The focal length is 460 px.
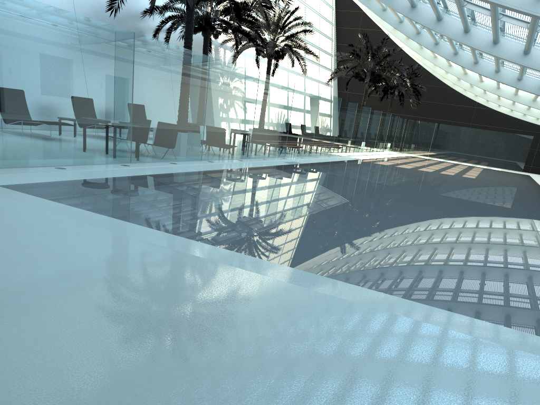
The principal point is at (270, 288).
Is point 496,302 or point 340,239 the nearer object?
point 496,302

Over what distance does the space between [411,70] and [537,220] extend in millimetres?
27882

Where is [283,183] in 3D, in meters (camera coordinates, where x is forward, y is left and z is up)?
(11.15, -0.34, 2.54)

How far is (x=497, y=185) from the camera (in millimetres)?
19947

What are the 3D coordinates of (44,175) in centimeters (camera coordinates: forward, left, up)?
(776, 381, 189)

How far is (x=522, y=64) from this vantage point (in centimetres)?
1403

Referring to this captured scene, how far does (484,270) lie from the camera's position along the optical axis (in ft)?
19.5

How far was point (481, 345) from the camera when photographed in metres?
3.57

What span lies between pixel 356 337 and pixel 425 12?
15296 millimetres

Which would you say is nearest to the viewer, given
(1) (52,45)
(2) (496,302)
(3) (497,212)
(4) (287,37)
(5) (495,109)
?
(2) (496,302)

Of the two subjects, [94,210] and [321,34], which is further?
[321,34]

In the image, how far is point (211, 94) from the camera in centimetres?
1242

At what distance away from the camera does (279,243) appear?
5.80 metres

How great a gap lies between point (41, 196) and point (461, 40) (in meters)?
14.0

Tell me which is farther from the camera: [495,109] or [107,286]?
[495,109]

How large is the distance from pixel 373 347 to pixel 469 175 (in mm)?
23072

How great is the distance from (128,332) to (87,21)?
310 inches

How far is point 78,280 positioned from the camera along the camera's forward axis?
370cm

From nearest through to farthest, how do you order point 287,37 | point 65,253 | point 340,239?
1. point 65,253
2. point 340,239
3. point 287,37

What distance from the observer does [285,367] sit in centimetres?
285

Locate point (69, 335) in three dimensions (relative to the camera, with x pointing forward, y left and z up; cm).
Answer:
(286, 125, -30)

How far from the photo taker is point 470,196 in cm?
1419

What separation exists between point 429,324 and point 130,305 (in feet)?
7.92
